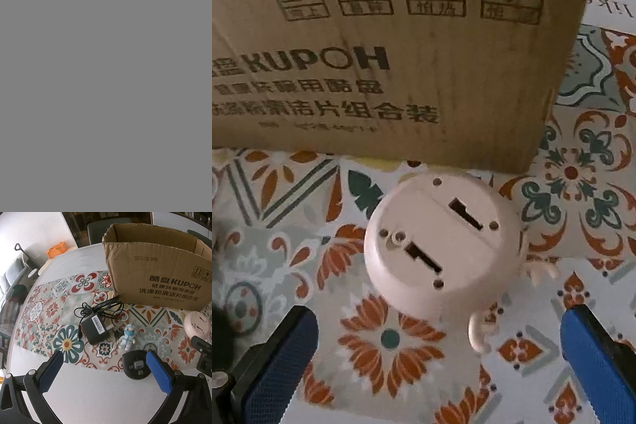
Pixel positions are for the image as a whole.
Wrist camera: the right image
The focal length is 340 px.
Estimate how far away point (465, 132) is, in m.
0.152
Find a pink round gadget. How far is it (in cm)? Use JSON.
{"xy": [439, 247], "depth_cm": 14.0}
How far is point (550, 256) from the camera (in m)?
0.171
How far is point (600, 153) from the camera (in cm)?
19.0
